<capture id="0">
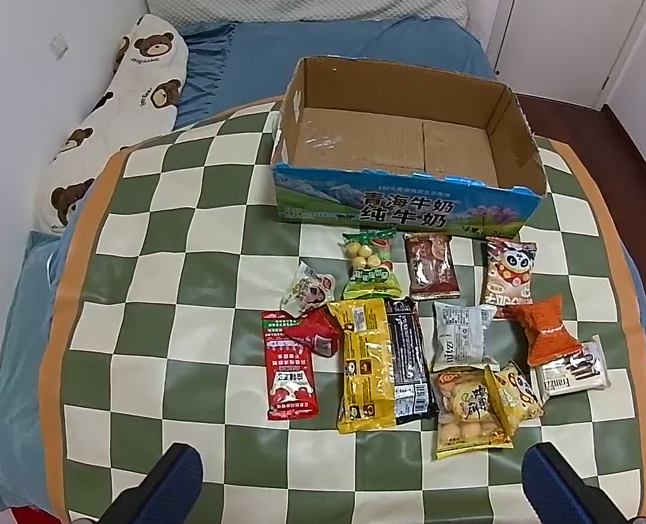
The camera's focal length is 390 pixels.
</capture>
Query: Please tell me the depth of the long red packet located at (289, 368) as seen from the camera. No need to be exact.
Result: 0.42 meters
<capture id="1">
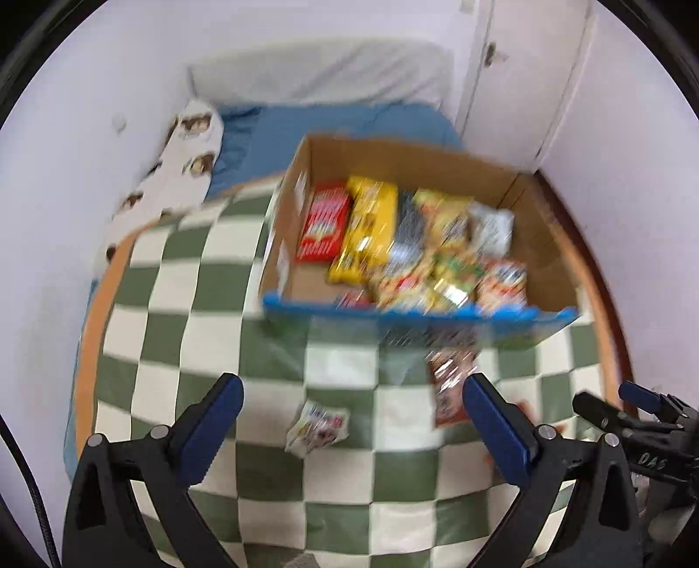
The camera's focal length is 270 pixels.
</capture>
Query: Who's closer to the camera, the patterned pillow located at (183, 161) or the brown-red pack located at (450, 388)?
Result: the brown-red pack
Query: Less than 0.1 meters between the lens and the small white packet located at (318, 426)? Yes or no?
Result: no
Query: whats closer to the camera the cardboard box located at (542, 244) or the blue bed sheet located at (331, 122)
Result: the cardboard box
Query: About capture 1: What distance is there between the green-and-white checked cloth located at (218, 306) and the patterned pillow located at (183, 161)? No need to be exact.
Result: 1.06 meters
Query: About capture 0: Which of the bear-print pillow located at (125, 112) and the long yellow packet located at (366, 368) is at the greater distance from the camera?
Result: the bear-print pillow
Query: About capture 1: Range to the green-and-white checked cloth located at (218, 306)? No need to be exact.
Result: 0.31 meters
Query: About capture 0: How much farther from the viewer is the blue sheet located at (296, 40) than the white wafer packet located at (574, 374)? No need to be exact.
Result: 1.07 meters
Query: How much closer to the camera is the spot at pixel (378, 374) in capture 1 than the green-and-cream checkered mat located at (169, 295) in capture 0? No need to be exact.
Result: 0.16 meters
